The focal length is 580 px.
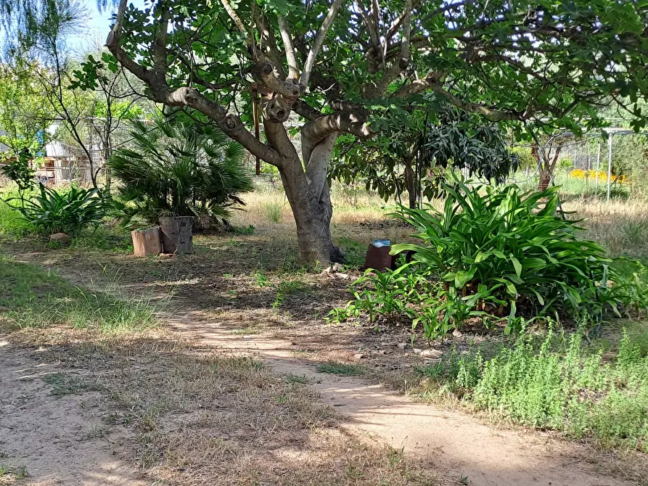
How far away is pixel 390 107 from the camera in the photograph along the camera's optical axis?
5367mm

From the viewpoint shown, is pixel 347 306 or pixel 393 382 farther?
pixel 347 306

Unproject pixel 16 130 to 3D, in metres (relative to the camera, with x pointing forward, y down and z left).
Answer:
(15.98, -3.13, 8.54)

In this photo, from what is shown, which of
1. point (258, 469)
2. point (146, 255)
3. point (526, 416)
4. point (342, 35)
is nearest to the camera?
point (258, 469)

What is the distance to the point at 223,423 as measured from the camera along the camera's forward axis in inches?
118

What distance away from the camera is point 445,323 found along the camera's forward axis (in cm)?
482

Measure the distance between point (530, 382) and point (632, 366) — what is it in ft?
2.37

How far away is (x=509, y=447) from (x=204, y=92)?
20.4 ft

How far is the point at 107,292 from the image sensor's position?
19.8ft

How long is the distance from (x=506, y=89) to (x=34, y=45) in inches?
343

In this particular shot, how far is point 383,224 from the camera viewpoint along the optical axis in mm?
12836

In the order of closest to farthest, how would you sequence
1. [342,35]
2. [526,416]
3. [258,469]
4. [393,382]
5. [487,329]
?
[258,469] → [526,416] → [393,382] → [487,329] → [342,35]

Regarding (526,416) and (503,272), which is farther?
(503,272)

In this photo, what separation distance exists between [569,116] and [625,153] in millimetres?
10756

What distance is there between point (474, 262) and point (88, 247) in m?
6.59

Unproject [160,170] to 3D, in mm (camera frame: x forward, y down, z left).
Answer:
(9102, -1142, 2582)

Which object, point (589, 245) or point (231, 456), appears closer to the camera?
point (231, 456)

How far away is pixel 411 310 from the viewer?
520 centimetres

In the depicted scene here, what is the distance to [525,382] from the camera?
10.9 ft

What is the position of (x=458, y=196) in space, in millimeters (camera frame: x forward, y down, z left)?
(5922, -474, -1381)

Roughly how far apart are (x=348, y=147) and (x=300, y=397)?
8.07m

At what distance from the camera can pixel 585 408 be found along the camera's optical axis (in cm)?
315

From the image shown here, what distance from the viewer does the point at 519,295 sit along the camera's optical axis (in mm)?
5355
